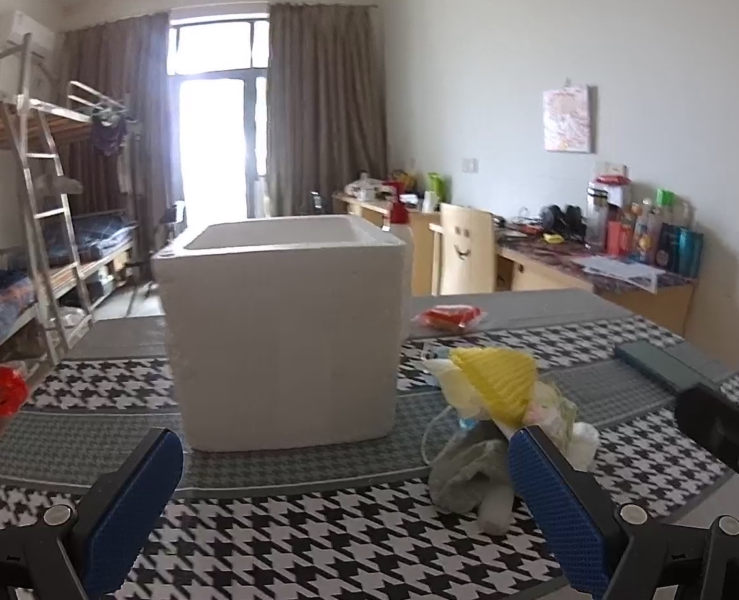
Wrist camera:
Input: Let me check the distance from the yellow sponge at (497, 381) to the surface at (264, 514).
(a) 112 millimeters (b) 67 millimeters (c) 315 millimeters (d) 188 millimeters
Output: (d) 188 millimeters
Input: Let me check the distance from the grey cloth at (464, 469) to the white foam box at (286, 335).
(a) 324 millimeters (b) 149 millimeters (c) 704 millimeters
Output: (b) 149 millimeters
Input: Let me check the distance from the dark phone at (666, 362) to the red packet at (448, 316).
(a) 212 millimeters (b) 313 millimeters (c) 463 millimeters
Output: (b) 313 millimeters
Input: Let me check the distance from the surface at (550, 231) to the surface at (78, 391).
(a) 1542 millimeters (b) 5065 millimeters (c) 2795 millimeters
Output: (a) 1542 millimeters
